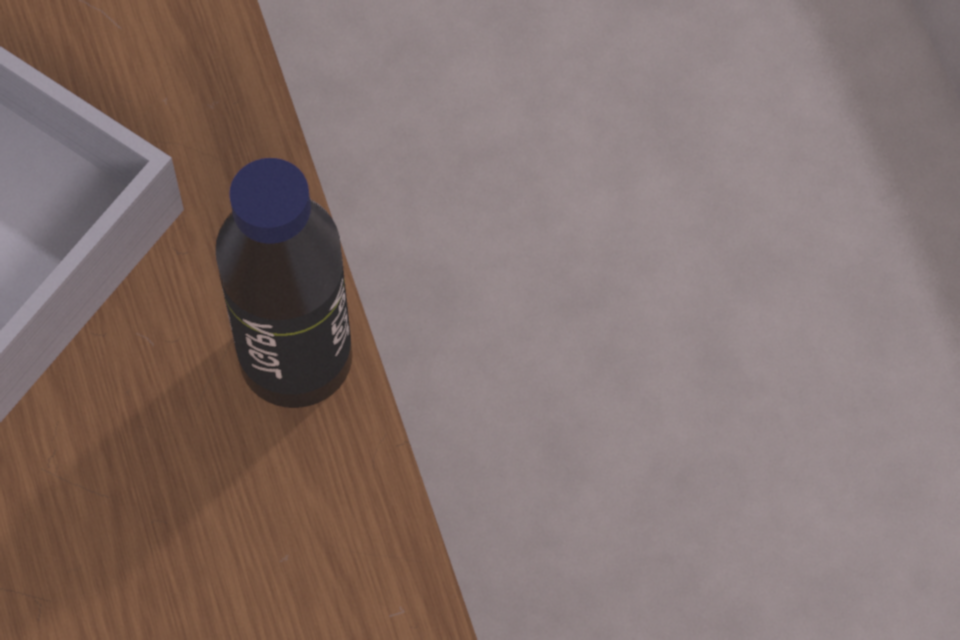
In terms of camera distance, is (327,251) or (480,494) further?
(480,494)

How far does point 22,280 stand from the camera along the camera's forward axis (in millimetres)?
1039

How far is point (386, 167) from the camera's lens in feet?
6.78

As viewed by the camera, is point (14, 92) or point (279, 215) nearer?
point (279, 215)

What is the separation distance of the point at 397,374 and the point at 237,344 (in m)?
1.00

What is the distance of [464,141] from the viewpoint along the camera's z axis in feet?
6.81

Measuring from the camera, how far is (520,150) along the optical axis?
207.3 cm

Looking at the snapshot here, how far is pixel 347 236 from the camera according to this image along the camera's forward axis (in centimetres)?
203.6

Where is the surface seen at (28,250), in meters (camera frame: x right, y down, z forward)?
(-0.200, -0.031, 1.045)

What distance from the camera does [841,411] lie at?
1969 mm

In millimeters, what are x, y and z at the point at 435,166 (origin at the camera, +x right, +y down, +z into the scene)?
(-39, -134, 2066)

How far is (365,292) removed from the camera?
2014mm

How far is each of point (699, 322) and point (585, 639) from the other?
297 mm

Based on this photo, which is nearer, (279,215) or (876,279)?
(279,215)

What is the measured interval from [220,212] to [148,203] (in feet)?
0.15

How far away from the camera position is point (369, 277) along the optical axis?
79.52 inches

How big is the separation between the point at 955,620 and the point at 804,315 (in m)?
0.29
